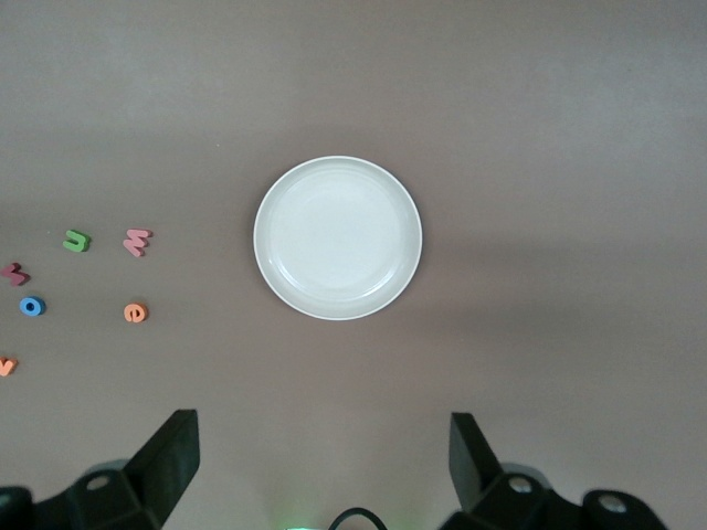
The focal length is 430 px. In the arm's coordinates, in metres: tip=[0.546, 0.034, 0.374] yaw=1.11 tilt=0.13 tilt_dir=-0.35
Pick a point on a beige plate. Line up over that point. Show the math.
Beige plate: pixel (337, 236)
Going straight down, the gripper lands at: (339, 241)
Offset right in the picture ≈ -0.003 m
Offset up in the picture ≈ 0.005 m
Picture right, in the arm's axes = (cos(yaw), sin(yaw)) = (cos(1.11), sin(1.11)) = (0.445, 0.896)
Picture up, in the arm's axes = (-sin(yaw), cos(yaw)) = (-0.896, 0.445)
Move = offset right * picture right + offset up * picture up = -0.003 * (0.445, 0.896) + 0.005 * (-0.896, 0.445) = (-0.006, 0.000) m
Target = tip + move = (0.546, 0.034) + (-0.006, 0.000) = (0.540, 0.034) m
Distance to move = sqrt((-0.006)^2 + 0.000^2) = 0.006 m
Lined up to begin with (within 0.02 m)? 0.006 < 0.02, so yes
